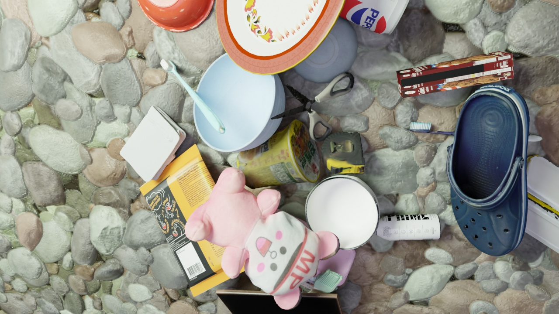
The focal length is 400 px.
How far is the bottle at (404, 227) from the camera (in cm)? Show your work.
Opposite edges: (377, 228), (440, 227)
Real span ~ 10.4 cm
Span in pixels = sqrt((440 - 377)**2 + (228 - 227)**2) = 63 px
Distance = focal length * real span / span in pixels = 400 * 10.4 / 63 = 66.0 cm
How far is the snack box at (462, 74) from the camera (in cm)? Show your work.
Opposite edges: (398, 85), (513, 63)
Real span ~ 16.3 cm
Span in pixels = sqrt((513 - 398)**2 + (85 - 63)**2) = 117 px
Distance = focal length * real span / span in pixels = 400 * 16.3 / 117 = 55.7 cm
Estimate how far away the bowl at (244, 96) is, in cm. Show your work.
Opposite edges: (226, 53), (226, 152)
Real span ~ 14.9 cm
Span in pixels = 152 - 53 = 99 px
Distance = focal length * real span / span in pixels = 400 * 14.9 / 99 = 60.2 cm
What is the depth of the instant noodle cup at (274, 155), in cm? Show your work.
Opposite edges: (236, 157), (320, 157)
Real span ~ 13.1 cm
Span in pixels = 320 - 236 = 84 px
Distance = focal length * real span / span in pixels = 400 * 13.1 / 84 = 62.4 cm
